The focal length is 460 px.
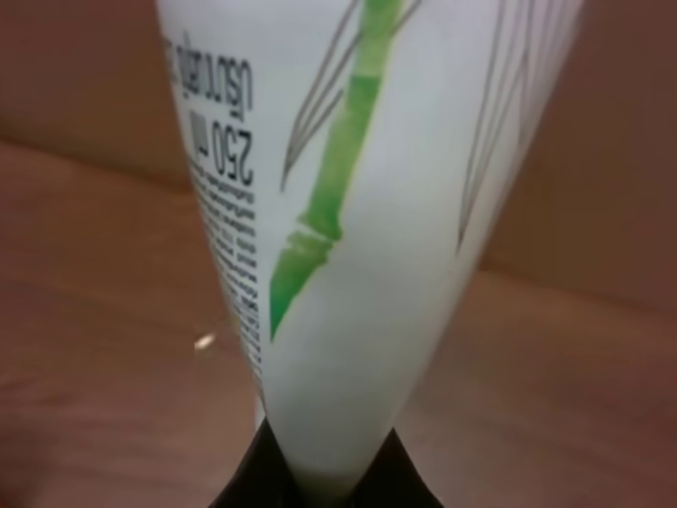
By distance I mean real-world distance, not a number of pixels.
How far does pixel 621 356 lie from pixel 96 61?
0.586 m

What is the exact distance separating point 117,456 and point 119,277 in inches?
7.17

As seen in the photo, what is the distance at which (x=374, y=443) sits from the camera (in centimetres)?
7.0

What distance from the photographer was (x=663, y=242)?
415mm

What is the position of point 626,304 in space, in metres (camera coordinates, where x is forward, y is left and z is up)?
(0.483, -0.301, -0.052)

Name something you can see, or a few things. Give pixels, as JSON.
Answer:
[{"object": "white tube", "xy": [358, 212]}]

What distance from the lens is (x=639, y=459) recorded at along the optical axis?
0.402m

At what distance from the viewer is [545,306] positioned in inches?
18.84

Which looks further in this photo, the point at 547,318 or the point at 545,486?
the point at 547,318

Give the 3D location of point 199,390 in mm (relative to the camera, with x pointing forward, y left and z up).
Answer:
(421, 129, -126)

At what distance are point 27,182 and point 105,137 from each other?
12.0 cm

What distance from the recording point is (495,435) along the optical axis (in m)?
0.409

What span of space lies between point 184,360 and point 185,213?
17.9 cm

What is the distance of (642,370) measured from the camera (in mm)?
445

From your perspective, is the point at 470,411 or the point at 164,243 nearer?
the point at 470,411

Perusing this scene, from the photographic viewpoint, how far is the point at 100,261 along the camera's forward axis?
0.490 m

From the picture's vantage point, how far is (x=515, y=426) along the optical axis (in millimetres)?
413
